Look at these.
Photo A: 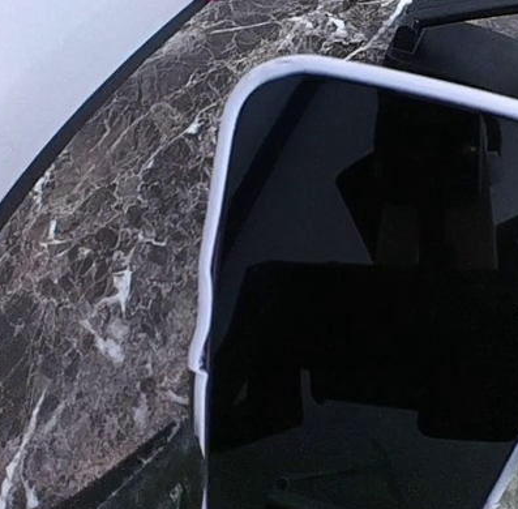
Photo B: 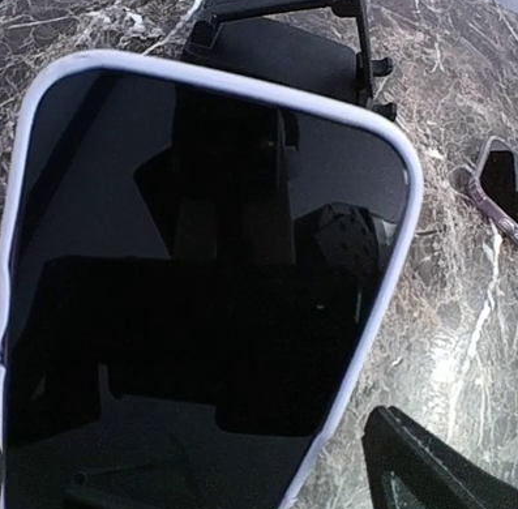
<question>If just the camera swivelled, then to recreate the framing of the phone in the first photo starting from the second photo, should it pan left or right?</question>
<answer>left</answer>
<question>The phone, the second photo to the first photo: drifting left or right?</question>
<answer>right</answer>
